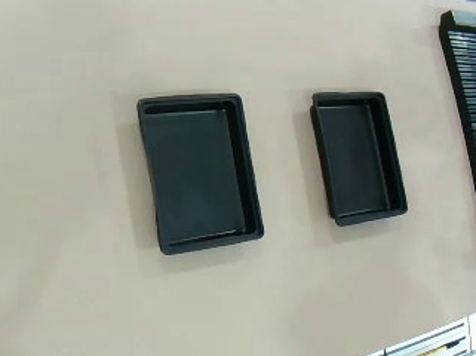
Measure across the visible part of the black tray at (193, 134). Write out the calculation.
Actual span ≈ 18.8 cm
Edge pixels: (188, 97), (212, 246)
Span in the image = sqrt((212 - 188)^2 + (246 - 97)^2) = 151 px
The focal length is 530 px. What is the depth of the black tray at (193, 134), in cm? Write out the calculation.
Depth = focal length * actual span / span in the image = 530 * 18.8 / 151 = 66.0 cm
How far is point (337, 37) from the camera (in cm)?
77.2
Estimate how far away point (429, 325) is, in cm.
81.8
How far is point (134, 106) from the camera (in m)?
0.644
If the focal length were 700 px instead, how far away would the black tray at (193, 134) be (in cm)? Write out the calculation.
Depth = focal length * actual span / span in the image = 700 * 18.8 / 151 = 87.2 cm
